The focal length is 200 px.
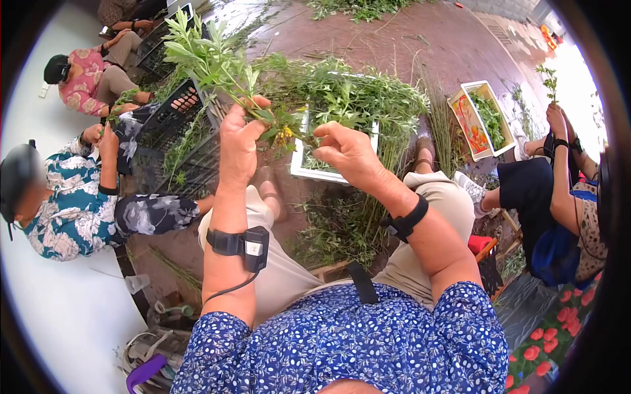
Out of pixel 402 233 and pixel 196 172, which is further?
pixel 196 172

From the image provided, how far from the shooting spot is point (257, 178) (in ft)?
2.573

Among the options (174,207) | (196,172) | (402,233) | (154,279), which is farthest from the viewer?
(154,279)

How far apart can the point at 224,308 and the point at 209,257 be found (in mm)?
87

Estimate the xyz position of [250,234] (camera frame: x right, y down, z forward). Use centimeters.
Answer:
(-7.8, 5.4, 27.8)

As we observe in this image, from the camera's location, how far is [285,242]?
2.643ft

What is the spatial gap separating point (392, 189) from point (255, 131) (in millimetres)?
212

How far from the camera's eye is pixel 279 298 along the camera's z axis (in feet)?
1.179

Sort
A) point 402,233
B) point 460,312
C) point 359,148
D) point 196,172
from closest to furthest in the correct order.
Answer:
point 460,312 → point 359,148 → point 402,233 → point 196,172

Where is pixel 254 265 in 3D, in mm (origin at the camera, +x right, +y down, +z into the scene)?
(-76, 105, 289)

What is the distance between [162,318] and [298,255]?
0.878m

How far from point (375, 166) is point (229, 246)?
0.248 m

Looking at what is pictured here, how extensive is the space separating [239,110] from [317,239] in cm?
59.6

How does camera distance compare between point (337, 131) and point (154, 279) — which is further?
point (154, 279)

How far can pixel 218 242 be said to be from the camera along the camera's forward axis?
281 millimetres

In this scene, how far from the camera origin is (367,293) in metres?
0.320

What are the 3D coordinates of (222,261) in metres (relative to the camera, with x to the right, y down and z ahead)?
(-0.130, 0.103, 0.289)

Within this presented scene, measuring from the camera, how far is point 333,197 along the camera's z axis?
765 millimetres

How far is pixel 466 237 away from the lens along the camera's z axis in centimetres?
29.1

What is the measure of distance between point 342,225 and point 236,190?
0.522 m

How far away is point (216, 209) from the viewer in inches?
11.24

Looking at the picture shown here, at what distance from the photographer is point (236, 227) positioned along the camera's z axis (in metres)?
0.296

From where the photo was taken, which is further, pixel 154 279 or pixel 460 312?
pixel 154 279
